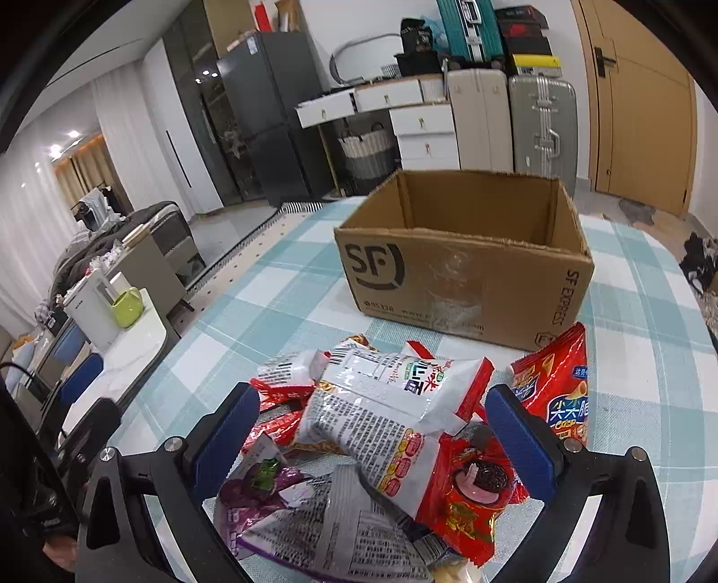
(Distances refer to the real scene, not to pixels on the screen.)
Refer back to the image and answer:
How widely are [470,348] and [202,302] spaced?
1.593m

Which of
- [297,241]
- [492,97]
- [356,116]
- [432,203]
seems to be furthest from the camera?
[356,116]

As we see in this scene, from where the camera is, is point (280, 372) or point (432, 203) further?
point (432, 203)

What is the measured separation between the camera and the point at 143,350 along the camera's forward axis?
529 millimetres

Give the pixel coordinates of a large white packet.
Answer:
(388, 400)

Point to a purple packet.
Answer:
(256, 489)

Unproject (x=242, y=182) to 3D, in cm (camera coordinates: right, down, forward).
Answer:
(-126.0, -124.3, 227.9)

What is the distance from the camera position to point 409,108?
1235 mm

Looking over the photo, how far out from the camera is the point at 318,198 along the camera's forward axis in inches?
80.08

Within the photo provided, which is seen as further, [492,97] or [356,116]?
[356,116]

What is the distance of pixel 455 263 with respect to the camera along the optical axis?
0.194 metres

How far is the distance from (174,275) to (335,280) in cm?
133.2

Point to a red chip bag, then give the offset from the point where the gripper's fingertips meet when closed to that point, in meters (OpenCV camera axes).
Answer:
(557, 386), offset (0.111, 0.010, 0.005)

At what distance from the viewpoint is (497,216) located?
289 mm

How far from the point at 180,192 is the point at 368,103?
9.234ft

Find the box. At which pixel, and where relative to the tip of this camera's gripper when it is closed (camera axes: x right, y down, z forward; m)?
(467,278), offset (0.071, -0.059, 0.068)

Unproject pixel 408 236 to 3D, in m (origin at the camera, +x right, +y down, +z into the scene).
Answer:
(0.027, -0.054, 0.197)

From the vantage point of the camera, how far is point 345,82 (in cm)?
153.5

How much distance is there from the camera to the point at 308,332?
30.2 cm

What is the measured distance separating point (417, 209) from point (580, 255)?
22.8cm

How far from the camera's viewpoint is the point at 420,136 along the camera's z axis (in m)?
1.345
